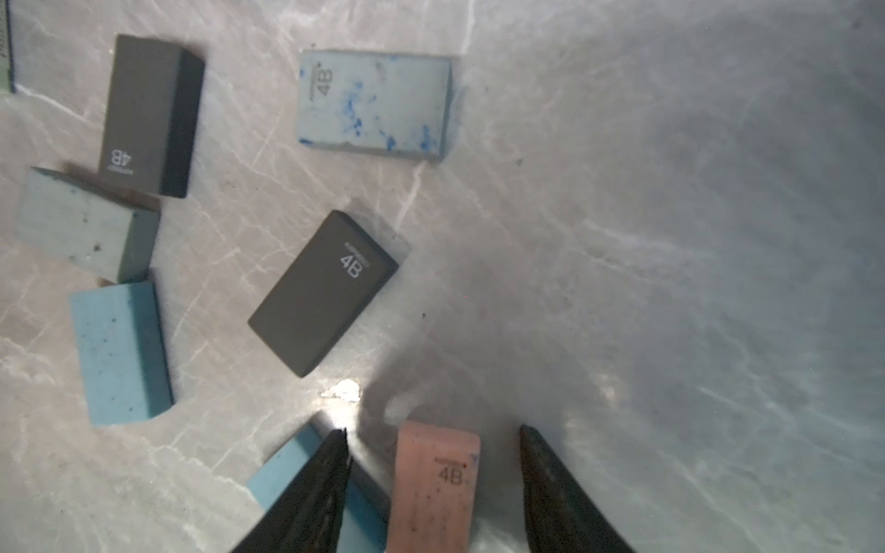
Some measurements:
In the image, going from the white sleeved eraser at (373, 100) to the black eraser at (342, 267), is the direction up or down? Down
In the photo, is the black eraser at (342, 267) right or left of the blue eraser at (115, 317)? Right
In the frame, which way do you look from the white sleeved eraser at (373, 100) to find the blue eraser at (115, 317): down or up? Down
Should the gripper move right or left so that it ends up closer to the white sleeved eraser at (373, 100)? Left
